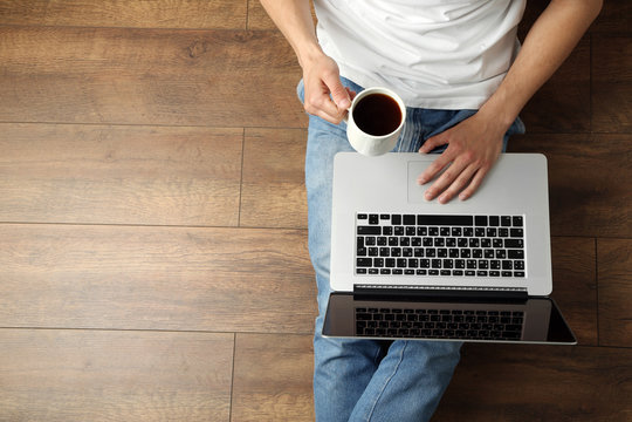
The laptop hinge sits one hundred thirty-two centimetres from the camera.
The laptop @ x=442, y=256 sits one hundred thirty-two centimetres from the camera.
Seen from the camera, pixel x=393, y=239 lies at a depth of one hundred thirty-three centimetres.
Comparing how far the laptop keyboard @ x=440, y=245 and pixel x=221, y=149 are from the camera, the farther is pixel x=221, y=149.
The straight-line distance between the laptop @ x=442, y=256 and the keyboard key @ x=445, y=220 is six centimetres.
